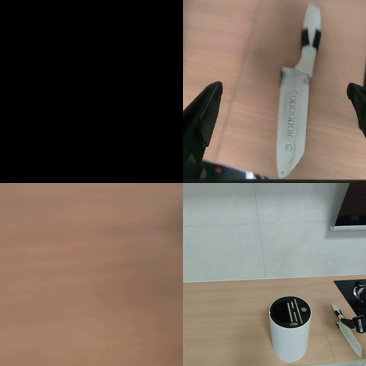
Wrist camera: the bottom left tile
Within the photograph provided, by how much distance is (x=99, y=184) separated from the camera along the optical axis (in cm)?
68.8

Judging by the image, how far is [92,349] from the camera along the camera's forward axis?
40.8 centimetres

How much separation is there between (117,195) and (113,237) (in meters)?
0.118

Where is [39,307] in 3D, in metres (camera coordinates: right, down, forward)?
(-0.060, 0.038, 0.455)

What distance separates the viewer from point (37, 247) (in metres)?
0.547

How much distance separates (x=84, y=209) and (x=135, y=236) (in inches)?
4.15

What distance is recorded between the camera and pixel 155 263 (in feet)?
1.706

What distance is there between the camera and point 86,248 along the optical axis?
0.545m

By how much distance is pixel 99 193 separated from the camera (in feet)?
2.181

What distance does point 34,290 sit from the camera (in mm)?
478

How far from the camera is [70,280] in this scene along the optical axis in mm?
493

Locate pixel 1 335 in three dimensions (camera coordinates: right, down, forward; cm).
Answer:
(-9.7, 6.6, 42.1)

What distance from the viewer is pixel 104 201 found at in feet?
2.110

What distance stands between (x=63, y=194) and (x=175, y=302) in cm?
29.3

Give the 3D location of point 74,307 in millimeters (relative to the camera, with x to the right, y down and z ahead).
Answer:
(-21, 38, 456)
